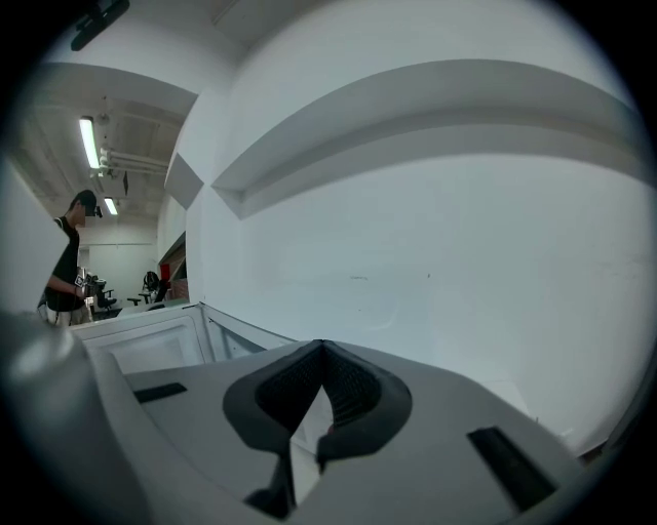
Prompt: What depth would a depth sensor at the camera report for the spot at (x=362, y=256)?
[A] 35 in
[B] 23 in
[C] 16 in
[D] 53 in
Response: [C]

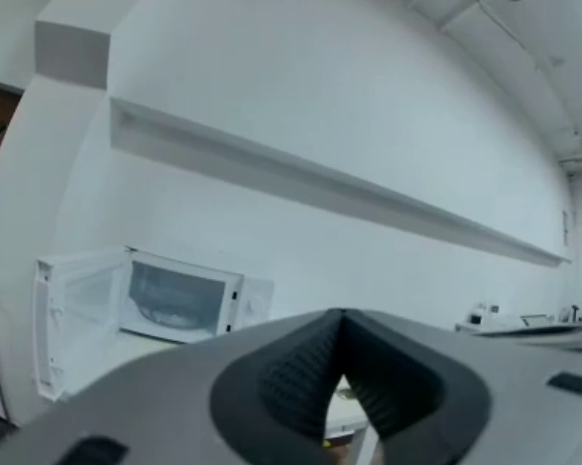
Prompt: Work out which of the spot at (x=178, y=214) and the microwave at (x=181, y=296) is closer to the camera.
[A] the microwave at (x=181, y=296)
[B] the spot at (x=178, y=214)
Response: [A]

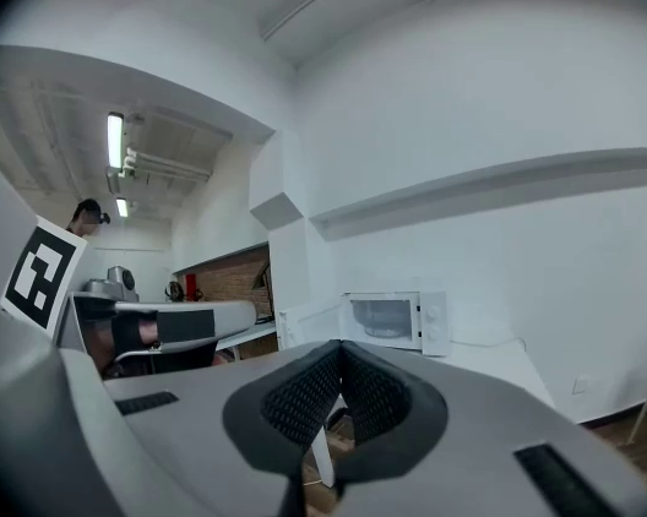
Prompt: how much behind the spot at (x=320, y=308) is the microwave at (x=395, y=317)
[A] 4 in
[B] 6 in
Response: [B]

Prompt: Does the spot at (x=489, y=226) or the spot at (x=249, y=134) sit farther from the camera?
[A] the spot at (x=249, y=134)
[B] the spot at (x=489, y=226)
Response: [A]

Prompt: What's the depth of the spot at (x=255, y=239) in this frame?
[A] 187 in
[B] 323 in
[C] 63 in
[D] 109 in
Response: [C]

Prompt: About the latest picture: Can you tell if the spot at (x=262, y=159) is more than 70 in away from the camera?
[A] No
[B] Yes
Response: [A]

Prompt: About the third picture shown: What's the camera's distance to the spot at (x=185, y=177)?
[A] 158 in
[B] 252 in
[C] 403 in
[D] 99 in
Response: [D]

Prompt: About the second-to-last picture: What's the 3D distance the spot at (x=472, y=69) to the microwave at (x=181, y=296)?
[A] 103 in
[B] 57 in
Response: [A]

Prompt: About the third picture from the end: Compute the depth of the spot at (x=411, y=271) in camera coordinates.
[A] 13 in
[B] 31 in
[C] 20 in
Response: [A]

